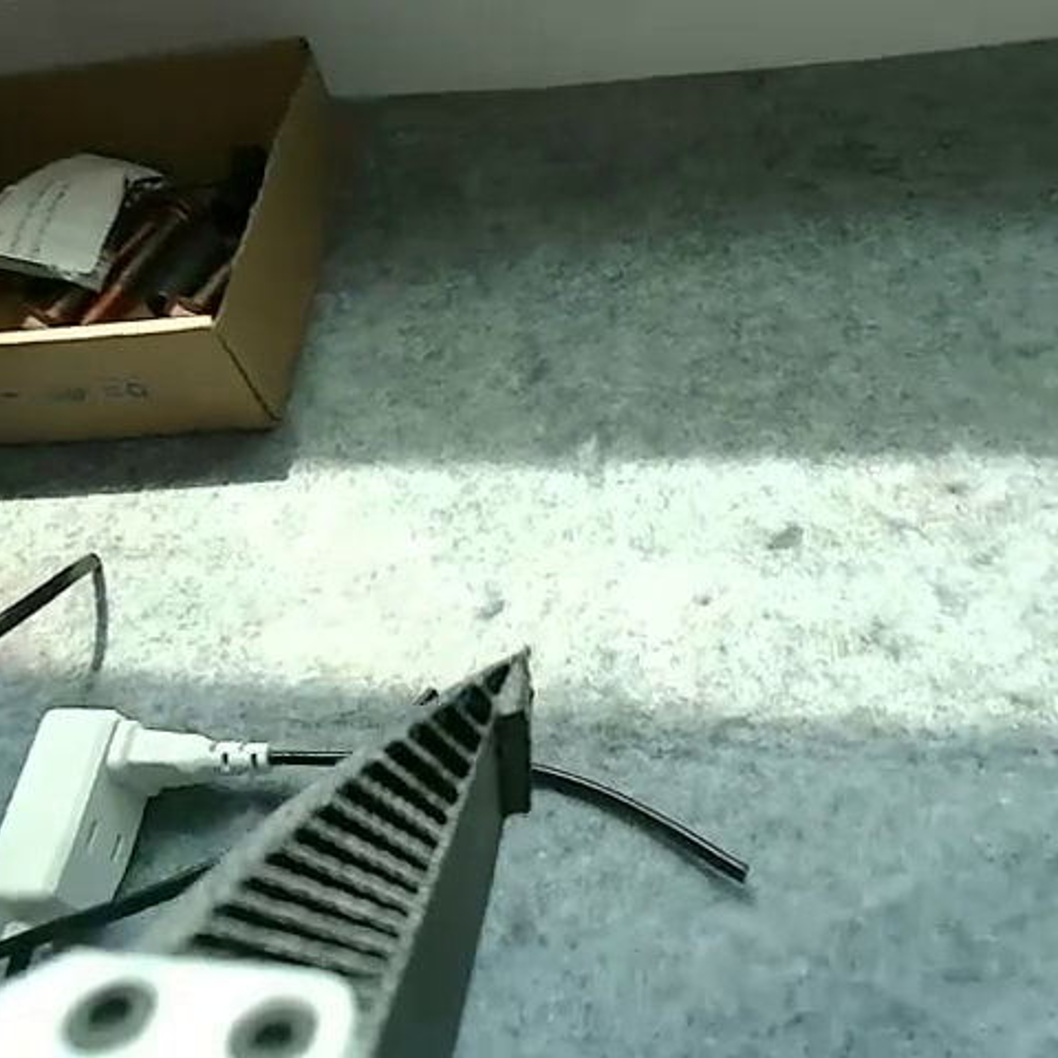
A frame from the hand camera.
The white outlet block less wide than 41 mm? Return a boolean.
true

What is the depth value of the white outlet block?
Looks like 241 mm.

